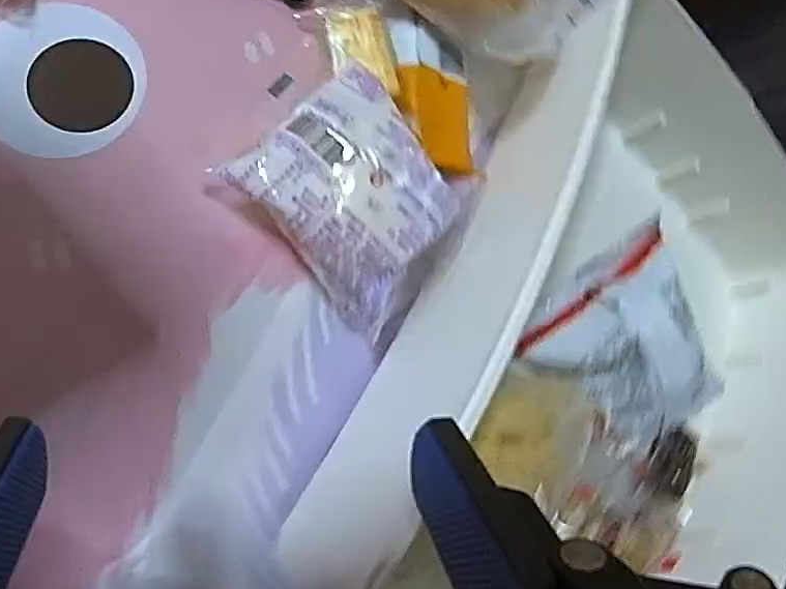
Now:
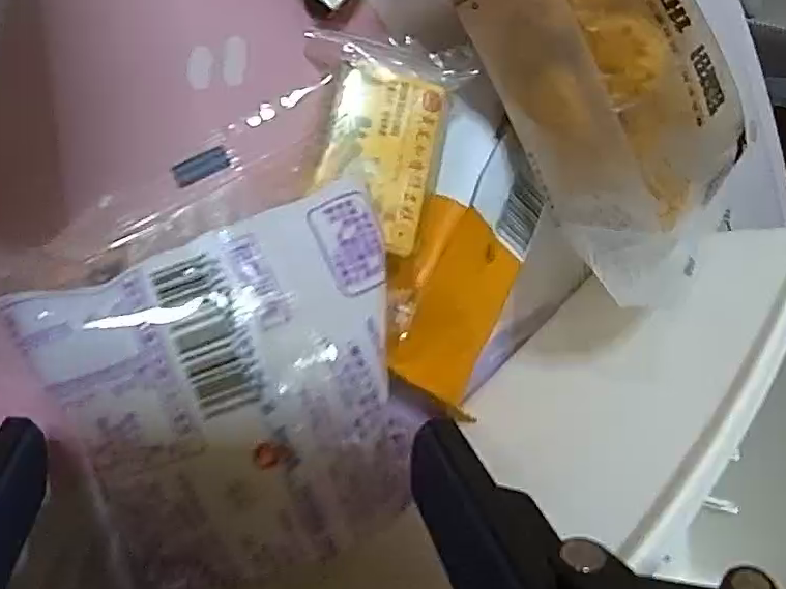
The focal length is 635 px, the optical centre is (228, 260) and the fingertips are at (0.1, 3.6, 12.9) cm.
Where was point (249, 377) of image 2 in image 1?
[350, 149]
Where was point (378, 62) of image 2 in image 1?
[338, 12]
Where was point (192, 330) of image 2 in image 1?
[315, 139]
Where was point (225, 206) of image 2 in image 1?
[300, 95]
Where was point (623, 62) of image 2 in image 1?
out of view
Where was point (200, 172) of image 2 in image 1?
[281, 87]
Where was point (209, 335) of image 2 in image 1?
[324, 138]
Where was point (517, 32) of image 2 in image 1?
out of view
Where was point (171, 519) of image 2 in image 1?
[348, 236]
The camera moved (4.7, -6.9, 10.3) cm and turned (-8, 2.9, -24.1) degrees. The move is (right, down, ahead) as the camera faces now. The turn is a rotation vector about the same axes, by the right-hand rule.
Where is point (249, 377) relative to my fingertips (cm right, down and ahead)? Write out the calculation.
Match in image 1: (350, 149)
Lens distortion: small
Corrected for the turn = (350, 149) rotated by (8, -2.9, 24.1) degrees = (375, 114)
Disparity in y = 114 - 377 = -263 px
Pixels from centre = 114 - 260 = -146 px
Depth = (focal length * move down - pixels from centre * move ahead) / disparity = (635 * (-6.9) - (-146) * 10.3) / (-263) = (-4381.5 - (-1503.8)) / (-263) = -2877.7 / (-263) = 10.9 cm
Right of the camera = (x - centre x) * depth / focal length = (249 - 228) * 10.9 / 635 = 0.4 cm
Down from the camera = (y - centre y) * depth / focal length = (377 - 260) * 10.9 / 635 = 2.0 cm
Offset = (right, down, depth) - fingertips = (0.4, 2.0, 10.9) - (0.1, 3.6, 12.9) = (0.3, -1.6, -2.0) cm
Between the fingers? no
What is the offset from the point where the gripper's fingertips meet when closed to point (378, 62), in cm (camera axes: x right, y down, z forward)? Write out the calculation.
Match in image 1: (338, 12)
Lens distortion: too large to triangulate
Depth by eye ~ 14.0 cm
Right of the camera ~ 3.5 cm
Down from the camera ~ -4.6 cm
Offset = (right, down, depth) - fingertips = (3.5, -4.6, 14.0) - (0.1, 3.6, 12.9) = (3.4, -8.2, 1.1) cm
Between the fingers? no
